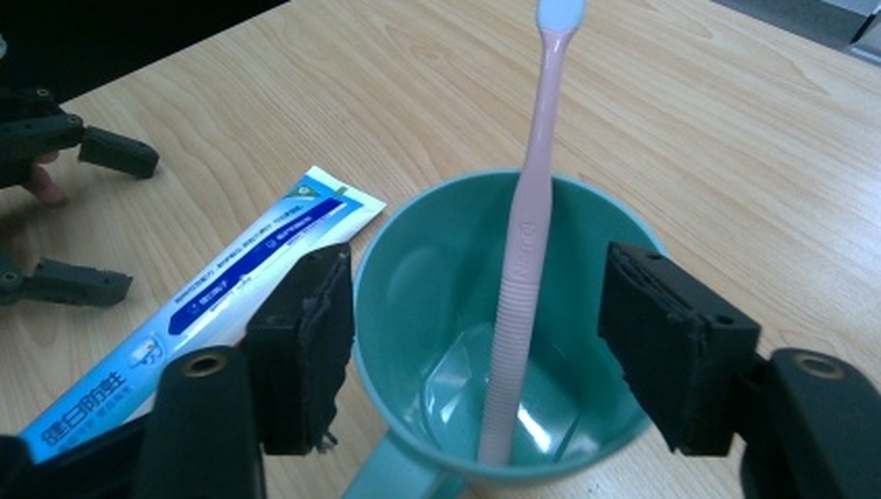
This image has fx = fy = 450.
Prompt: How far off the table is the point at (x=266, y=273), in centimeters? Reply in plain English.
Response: It's 2.4 centimeters up.

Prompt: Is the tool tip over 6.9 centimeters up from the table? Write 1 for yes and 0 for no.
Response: 1.

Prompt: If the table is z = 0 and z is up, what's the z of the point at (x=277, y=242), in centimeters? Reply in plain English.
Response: It's 2.3 centimeters up.

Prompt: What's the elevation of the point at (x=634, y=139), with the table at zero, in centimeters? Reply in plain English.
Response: Its height is 0.0 centimeters.

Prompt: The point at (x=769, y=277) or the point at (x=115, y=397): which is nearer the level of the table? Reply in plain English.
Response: It's the point at (x=769, y=277).

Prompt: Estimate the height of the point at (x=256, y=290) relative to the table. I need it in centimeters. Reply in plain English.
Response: Its height is 2.3 centimeters.

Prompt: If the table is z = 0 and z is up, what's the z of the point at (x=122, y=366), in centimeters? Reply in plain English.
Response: It's 3.4 centimeters up.

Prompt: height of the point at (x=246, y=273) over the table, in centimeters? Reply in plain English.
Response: It's 2.6 centimeters up.

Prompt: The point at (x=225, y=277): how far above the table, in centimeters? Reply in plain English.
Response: Its height is 2.7 centimeters.

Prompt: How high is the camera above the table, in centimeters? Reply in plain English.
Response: The camera is at 20.7 centimeters.

